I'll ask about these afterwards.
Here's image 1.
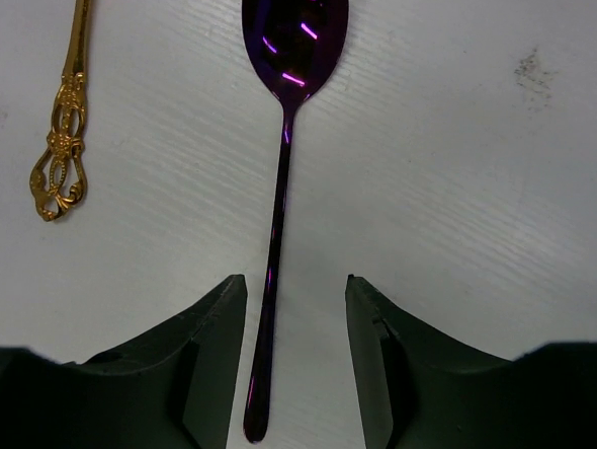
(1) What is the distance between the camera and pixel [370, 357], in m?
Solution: About 0.098 meters
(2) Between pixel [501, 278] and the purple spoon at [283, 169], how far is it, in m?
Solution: About 0.103 meters
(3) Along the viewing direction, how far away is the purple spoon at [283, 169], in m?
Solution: About 0.165 meters
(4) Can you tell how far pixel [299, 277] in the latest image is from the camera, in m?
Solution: About 0.174 meters
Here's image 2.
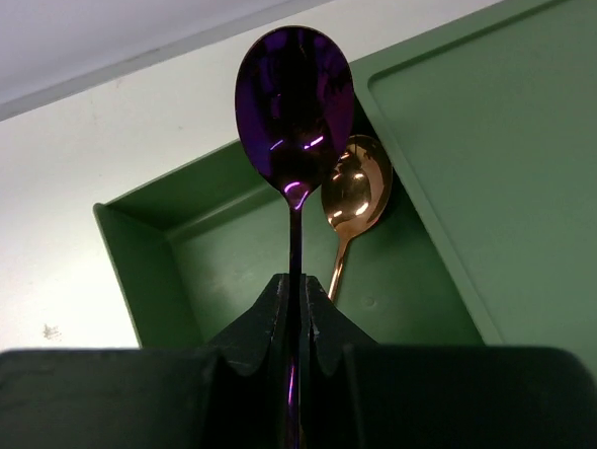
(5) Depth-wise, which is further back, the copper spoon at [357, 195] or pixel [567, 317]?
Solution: The copper spoon at [357, 195]
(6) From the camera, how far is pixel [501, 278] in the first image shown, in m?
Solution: About 0.168 meters
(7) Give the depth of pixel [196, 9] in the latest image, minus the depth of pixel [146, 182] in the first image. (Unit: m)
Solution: 0.281 meters
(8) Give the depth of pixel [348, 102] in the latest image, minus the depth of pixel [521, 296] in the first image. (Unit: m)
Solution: -0.040 meters
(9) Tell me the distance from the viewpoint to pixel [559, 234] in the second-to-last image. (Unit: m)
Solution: About 0.164 meters
